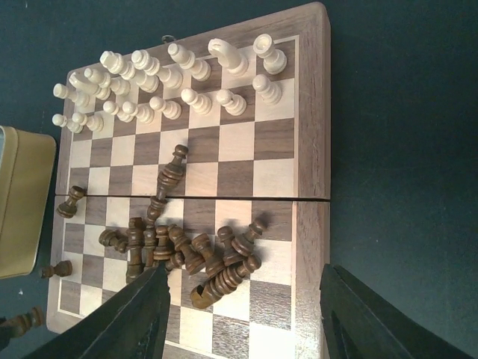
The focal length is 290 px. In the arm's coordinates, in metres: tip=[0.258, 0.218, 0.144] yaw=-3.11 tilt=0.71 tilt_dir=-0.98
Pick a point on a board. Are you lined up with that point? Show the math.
Board: pixel (269, 318)
Going straight down, the gripper lands at: (312, 249)
Error right in the image ≈ -0.032 m
Error up in the image ≈ -0.048 m
Image right, in the arm's axes = (cos(yaw), sin(yaw)) = (cos(-3.11), sin(-3.11)) = (-1.000, -0.032)
Image up, in the arm's axes = (-sin(yaw), cos(yaw)) = (0.032, -1.000)
Move = error right × image right + error up × image up = -0.032 × (-1.000, -0.032) + (-0.048) × (0.032, -1.000) = (0.030, 0.049) m
Target = tip + move = (0.258, 0.218) + (0.030, 0.049) = (0.288, 0.267) m
Distance to move = √(0.030² + 0.049²) = 0.057 m
Lined up (within 0.02 m)? 0.057 ≥ 0.02, so no
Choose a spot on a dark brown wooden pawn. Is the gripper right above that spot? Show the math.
Dark brown wooden pawn: pixel (67, 209)
Going straight down, the gripper lands at: (312, 249)
Error right in the image ≈ -0.238 m
Error up in the image ≈ 0.030 m
Image right, in the arm's axes = (cos(yaw), sin(yaw)) = (cos(-3.11), sin(-3.11)) = (-1.000, -0.032)
Image up, in the arm's axes = (-sin(yaw), cos(yaw)) = (0.032, -1.000)
Move = error right × image right + error up × image up = -0.238 × (-1.000, -0.032) + 0.030 × (0.032, -1.000) = (0.239, -0.022) m
Target = tip + move = (0.258, 0.218) + (0.239, -0.022) = (0.497, 0.196) m
Distance to move = √(0.239² + (-0.022)²) = 0.240 m
Lined up (within 0.02 m)? 0.240 ≥ 0.02, so no
